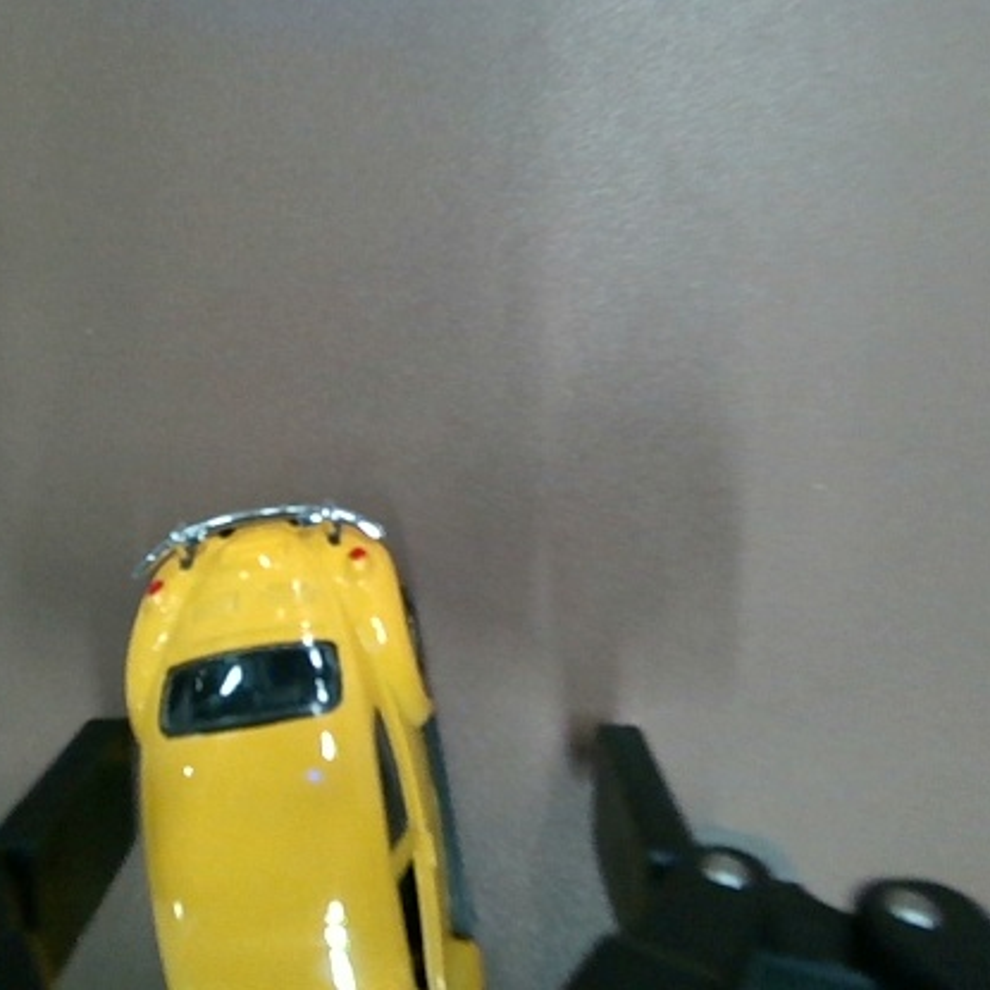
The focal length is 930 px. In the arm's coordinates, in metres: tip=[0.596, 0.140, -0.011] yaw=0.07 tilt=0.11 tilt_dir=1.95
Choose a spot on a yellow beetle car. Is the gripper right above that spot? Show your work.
Yellow beetle car: at (297, 817)
Going straight down, the gripper lands at: (371, 757)
Gap right in the picture ≈ -0.005 m
Gap up in the picture ≈ 0.007 m, after correcting for the viewing angle (in raw pixels, the point is below the landing spot)
Picture right, in the arm's axes = (cos(yaw), sin(yaw)) = (cos(0.07), sin(0.07)) = (0.998, 0.070)
Picture up, in the arm's axes = (-sin(yaw), cos(yaw)) = (-0.070, 0.998)
Move = gap right × picture right + gap up × picture up = -0.005 × (0.998, 0.070) + 0.007 × (-0.070, 0.998) = (-0.005, 0.007) m
Goal = tip + move = (0.596, 0.140) + (-0.005, 0.007) = (0.591, 0.147) m
Distance to move = √((-0.005)² + 0.007²) = 0.009 m
Lined up (within 0.02 m)? 0.009 < 0.02, so yes
